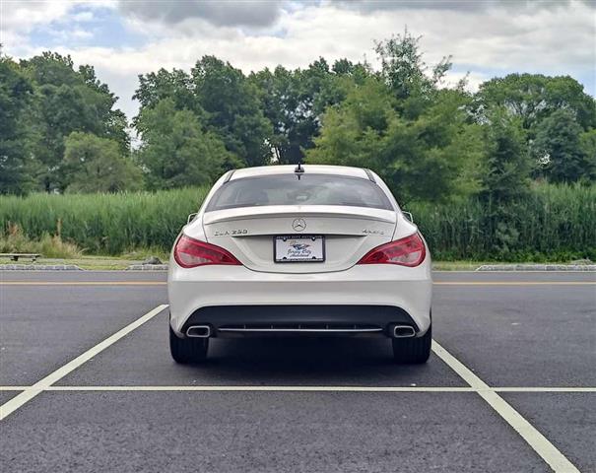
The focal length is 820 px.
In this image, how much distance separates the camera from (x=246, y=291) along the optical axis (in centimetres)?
573

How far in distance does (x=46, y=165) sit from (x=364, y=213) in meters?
69.5

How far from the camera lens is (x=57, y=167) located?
6906cm

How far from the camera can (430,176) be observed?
2469 centimetres

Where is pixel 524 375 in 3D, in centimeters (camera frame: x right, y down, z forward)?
(172, 106, 619)

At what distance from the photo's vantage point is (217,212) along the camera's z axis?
619cm

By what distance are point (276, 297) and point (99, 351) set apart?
2227mm

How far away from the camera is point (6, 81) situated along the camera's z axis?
169ft

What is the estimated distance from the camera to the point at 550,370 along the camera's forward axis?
642cm

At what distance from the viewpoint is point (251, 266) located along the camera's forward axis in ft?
19.0

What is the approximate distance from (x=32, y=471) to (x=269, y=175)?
3.59m

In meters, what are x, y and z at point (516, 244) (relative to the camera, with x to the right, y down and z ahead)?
(6.67, 0.26, 24.91)

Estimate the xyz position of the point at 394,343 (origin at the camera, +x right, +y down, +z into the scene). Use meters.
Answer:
(0.77, 0.85, 6.50)

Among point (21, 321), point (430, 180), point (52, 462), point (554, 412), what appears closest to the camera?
point (52, 462)

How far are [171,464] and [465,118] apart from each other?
23170mm

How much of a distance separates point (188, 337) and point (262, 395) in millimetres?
969

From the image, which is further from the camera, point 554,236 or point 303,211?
point 554,236

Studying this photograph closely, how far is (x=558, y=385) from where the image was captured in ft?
19.1

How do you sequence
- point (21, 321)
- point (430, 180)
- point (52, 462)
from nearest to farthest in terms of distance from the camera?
point (52, 462) → point (21, 321) → point (430, 180)

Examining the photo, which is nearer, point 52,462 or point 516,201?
point 52,462

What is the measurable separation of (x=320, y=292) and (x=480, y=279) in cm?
1005

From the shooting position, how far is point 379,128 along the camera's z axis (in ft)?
85.0

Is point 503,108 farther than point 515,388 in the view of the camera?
Yes
